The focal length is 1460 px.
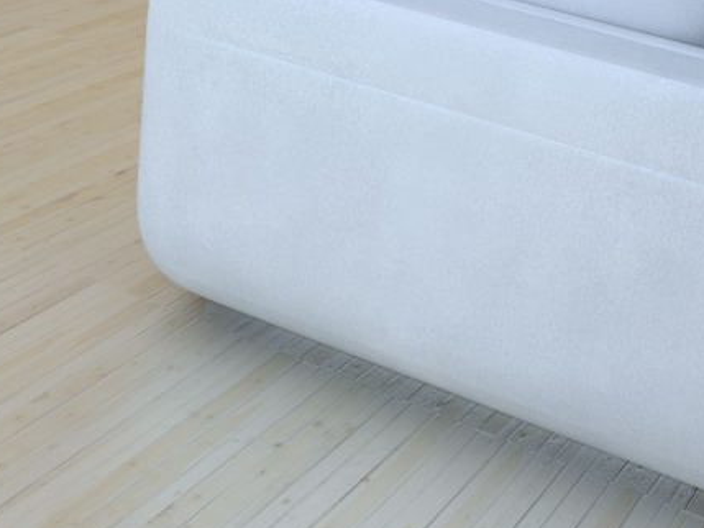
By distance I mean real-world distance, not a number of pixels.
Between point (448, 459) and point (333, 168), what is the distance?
41 cm

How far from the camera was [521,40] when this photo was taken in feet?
5.66

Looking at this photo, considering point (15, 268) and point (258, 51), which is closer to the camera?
point (258, 51)

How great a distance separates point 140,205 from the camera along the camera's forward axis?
2142mm

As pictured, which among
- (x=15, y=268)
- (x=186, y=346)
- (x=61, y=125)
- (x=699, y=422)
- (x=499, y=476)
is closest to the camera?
(x=699, y=422)

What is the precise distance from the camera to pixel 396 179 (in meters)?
1.87

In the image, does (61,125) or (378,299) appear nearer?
(378,299)

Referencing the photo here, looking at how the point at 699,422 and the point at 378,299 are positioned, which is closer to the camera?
the point at 699,422

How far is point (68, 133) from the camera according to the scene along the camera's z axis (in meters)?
2.79

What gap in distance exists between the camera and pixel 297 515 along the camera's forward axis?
1781mm

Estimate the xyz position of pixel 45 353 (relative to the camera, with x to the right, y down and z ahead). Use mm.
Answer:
(-433, 126, 2053)

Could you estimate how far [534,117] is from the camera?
1.74 m

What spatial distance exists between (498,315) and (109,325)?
61 centimetres

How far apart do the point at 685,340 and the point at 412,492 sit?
0.39 metres

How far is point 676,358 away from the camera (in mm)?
1757

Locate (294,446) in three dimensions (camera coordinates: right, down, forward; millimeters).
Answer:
(-75, 240, 1915)

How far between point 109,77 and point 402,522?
160 cm

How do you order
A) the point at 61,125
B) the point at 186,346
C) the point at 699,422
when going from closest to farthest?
the point at 699,422, the point at 186,346, the point at 61,125

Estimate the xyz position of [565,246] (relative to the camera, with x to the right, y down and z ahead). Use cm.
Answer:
(26, -2, 178)

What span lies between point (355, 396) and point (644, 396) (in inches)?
17.1

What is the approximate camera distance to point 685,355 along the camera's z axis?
1751mm

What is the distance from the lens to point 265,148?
196 cm

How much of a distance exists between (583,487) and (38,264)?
3.05 feet
